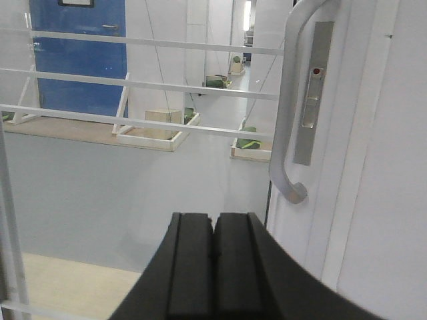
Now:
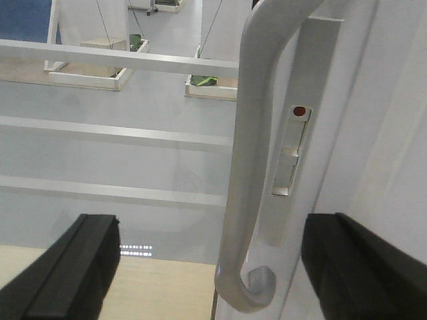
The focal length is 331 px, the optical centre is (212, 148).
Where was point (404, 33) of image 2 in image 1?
[367, 27]
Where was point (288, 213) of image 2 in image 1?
[313, 140]
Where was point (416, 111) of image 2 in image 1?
[384, 73]
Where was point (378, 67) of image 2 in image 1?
[357, 46]
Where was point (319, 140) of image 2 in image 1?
[329, 89]
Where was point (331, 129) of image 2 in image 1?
[335, 83]
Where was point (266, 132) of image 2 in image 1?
[297, 69]
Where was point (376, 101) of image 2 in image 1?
[359, 67]
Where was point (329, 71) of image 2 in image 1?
[330, 47]
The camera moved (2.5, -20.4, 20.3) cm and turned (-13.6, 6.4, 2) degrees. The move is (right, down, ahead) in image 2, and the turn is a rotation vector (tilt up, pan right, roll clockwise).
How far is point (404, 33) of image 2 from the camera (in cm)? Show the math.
In image 1: (367, 27)
Lens distortion: small
Corrected for the turn = (367, 27) rotated by (13.6, -6.4, -2) degrees = (334, -69)
Shift in y = -69 - 33 = -102 px
Pixels from centre = -69 - 148 = -217 px
Depth = (focal length * move down - pixels from centre * move ahead) / shift = (331 * (-20.4) - (-217) * 20.3) / (-102) = (-6752.4 - (-4405.1)) / (-102) = -2347.3 / (-102) = 23.0 cm
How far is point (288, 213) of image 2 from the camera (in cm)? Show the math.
In image 1: (313, 140)
Lens distortion: small
Corrected for the turn = (313, 140) rotated by (13.6, -6.4, -2) degrees = (275, 58)
Shift in y = 58 - 213 = -155 px
Pixels from centre = 58 - 148 = -90 px
Depth = (focal length * move down - pixels from centre * move ahead) / shift = (331 * (-20.4) - (-90) * 20.3) / (-155) = (-6752.4 - (-1827)) / (-155) = -4925.4 / (-155) = 31.8 cm
